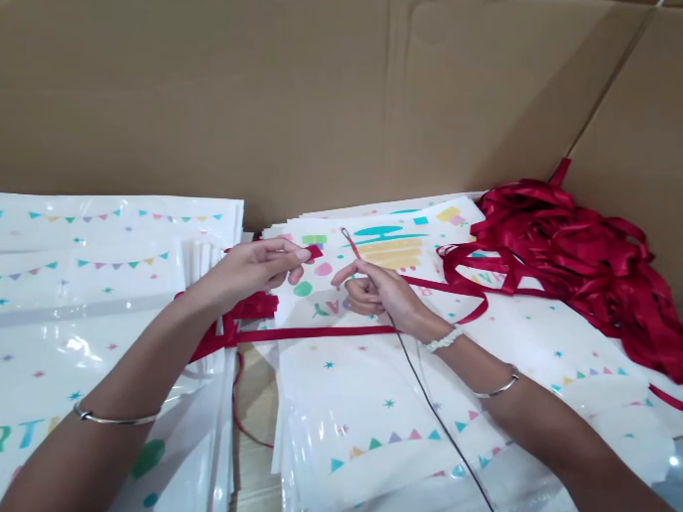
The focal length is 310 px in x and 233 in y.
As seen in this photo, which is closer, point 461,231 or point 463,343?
point 463,343

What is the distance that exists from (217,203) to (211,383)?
323mm

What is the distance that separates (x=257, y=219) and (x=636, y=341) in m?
0.662

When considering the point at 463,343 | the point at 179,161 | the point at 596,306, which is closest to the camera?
the point at 463,343

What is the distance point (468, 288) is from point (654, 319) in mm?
270

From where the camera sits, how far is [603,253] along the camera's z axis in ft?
1.462

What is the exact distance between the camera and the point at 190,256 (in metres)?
0.444

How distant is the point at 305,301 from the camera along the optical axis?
0.471m

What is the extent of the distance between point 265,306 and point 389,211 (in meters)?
0.336

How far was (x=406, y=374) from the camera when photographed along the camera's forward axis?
334 millimetres

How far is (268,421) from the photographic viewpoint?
1.199 ft

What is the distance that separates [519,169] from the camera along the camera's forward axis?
0.579 m

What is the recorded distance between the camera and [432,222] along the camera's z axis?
1.968 feet

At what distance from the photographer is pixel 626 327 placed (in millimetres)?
378

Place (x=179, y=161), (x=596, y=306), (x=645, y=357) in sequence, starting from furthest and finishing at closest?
(x=179, y=161) > (x=596, y=306) > (x=645, y=357)

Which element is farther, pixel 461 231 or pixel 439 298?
pixel 461 231

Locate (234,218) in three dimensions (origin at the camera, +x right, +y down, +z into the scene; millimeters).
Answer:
(-151, -71, 499)

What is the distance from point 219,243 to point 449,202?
42.8 centimetres

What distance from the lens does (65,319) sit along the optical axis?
43.4 cm

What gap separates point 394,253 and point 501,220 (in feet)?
0.689

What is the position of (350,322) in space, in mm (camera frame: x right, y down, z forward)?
(13, 122, 430)

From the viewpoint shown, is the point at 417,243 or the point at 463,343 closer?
the point at 463,343

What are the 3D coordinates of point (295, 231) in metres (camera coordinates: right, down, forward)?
(-0.079, -0.057, 0.600)
